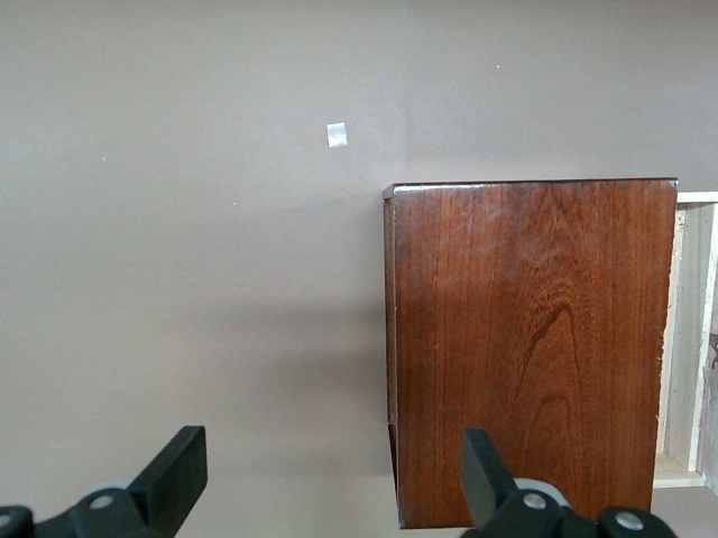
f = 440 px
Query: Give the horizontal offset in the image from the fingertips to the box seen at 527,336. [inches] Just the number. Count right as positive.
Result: +6.5
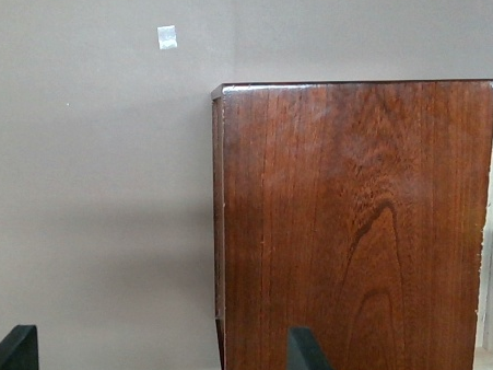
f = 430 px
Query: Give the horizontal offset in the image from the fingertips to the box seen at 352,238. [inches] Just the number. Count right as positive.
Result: +6.6
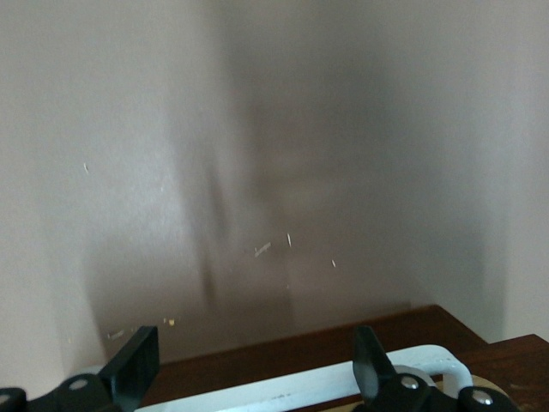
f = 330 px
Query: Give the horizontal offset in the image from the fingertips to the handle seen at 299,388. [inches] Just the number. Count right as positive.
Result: +0.8
